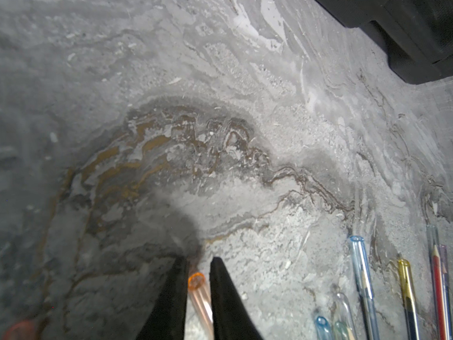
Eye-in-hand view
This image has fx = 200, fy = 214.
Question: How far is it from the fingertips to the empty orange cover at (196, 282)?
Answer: 0.009 meters

